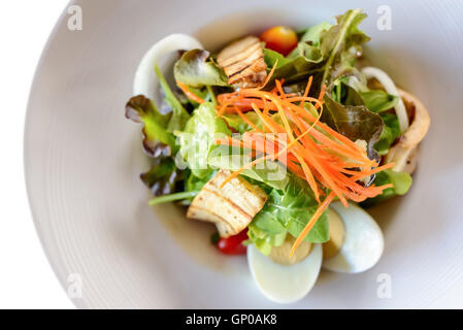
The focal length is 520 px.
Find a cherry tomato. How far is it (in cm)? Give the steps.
Position in the image: (279, 39)
Opposite edges: (261, 35), (296, 43)
Apparent size = sqrt((296 - 261)^2 + (43 - 35)^2) = 36 px
Actual size: about 2.2 cm
Distance = focal length * actual size / apparent size = 520 * 2.2 / 36 = 31.8 cm
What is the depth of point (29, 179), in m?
0.279
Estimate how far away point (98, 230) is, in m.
0.293
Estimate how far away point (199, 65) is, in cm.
28.9
